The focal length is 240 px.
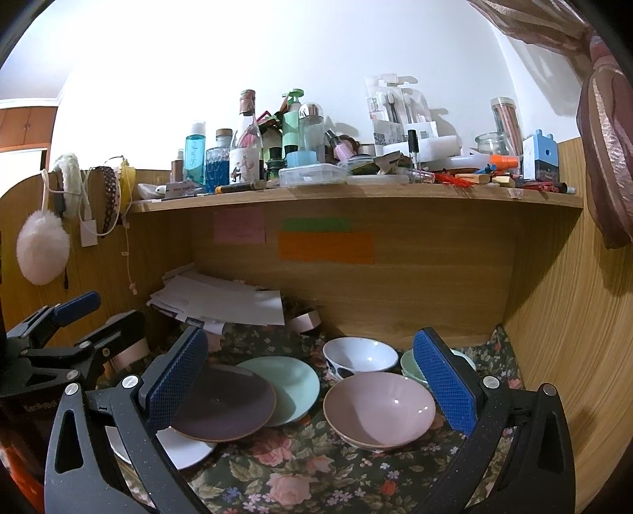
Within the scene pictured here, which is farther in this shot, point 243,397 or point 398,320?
point 398,320

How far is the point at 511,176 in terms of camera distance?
20.6 cm

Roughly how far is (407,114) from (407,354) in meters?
0.450

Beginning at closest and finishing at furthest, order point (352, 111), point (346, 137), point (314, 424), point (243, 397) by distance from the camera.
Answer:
point (314, 424), point (243, 397), point (346, 137), point (352, 111)

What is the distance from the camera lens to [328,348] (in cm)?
47.0

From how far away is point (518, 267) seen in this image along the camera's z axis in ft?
1.192

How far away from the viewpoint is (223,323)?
0.404 meters

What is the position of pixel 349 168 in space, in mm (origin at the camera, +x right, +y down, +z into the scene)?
(45, -107, 263)

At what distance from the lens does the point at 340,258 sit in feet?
1.649

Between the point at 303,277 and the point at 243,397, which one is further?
the point at 303,277

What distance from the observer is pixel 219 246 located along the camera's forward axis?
0.586 meters

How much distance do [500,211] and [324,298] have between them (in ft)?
1.396

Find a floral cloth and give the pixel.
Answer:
(300, 474)

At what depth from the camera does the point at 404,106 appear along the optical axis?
0.352 meters

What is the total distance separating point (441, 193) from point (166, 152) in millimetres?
718

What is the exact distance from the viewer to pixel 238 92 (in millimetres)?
481

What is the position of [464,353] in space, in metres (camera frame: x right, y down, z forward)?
(0.345, 0.204, 0.440)

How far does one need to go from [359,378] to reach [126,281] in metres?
0.486
